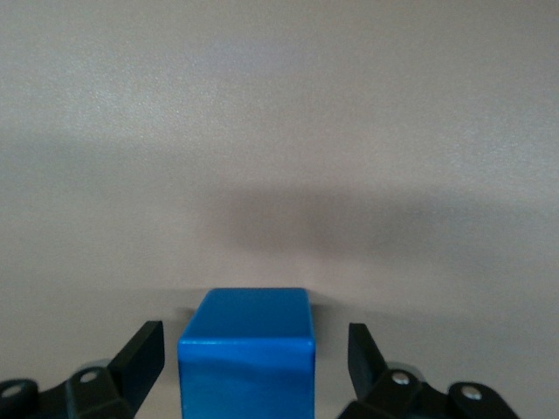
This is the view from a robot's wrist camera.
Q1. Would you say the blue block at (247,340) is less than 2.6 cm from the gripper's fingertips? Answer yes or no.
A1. no

